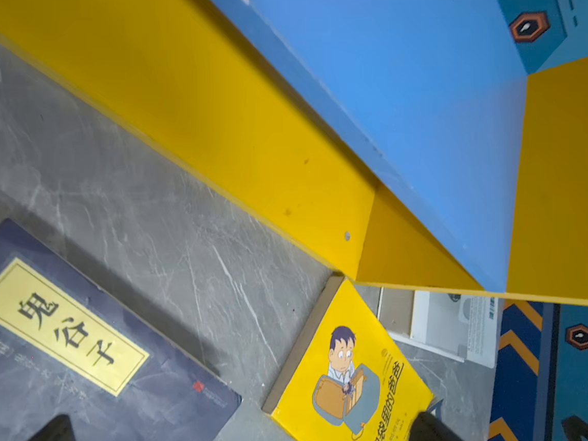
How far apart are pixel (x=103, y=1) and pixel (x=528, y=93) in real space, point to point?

35.8 centimetres

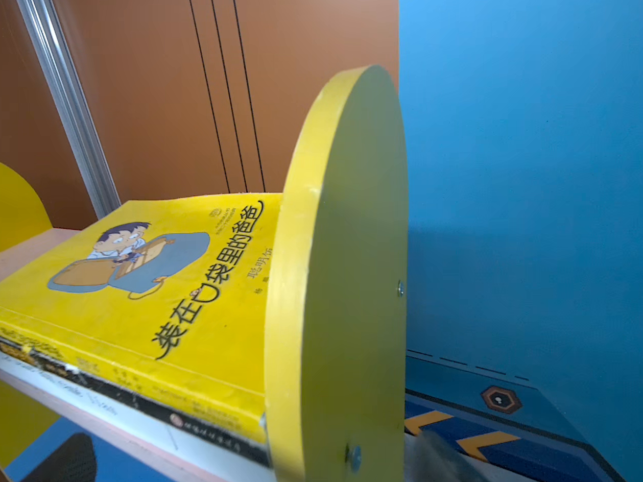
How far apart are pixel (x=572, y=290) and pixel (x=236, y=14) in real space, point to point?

51.1 centimetres

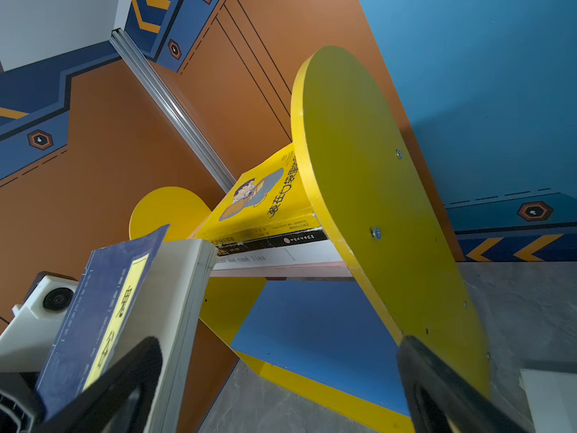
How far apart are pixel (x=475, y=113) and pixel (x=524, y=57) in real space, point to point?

8.4 centimetres

